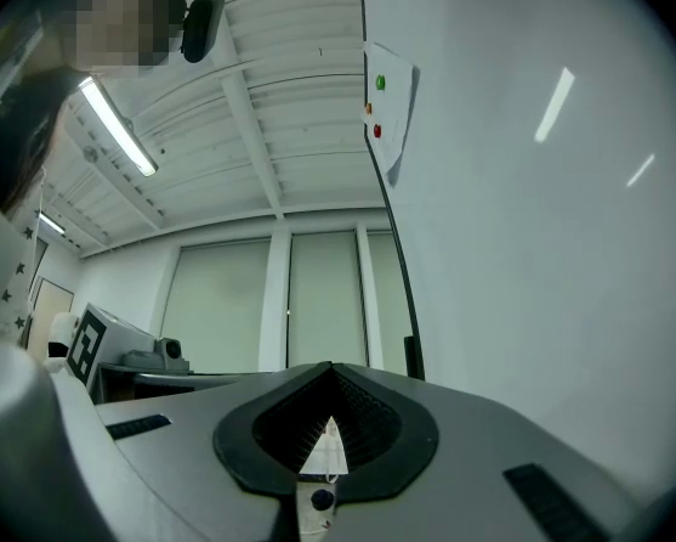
- Which one is farther, camera-wise: the surface at (182,247) or the surface at (203,185)?
- The surface at (182,247)
- i need the depth for the surface at (357,263)
- Around 2.21 m
- What is the distance between the surface at (331,258) and the surface at (358,247), measured point to point?
- Around 0.35 m
- Does the gap between the lens and the surface at (358,247) exceed 1.1 m? (Y/N)
- Y
- How far from the surface at (245,197) is the surface at (203,185)?
- Around 0.59 m
- Depth of the surface at (245,197) from the viewer?
- Around 2.15 m
- Find the depth of the surface at (327,176).
- Around 2.01 m
- How far is the surface at (331,258) from me, looking through this camera?
- Around 2.24 m
